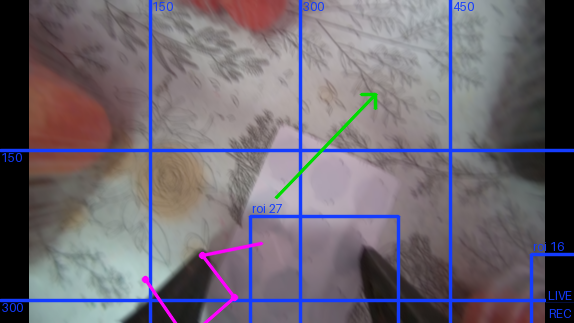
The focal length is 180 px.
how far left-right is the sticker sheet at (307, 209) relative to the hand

Right 1.3 cm

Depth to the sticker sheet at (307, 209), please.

10.2 cm

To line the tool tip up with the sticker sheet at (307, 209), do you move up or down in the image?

Up

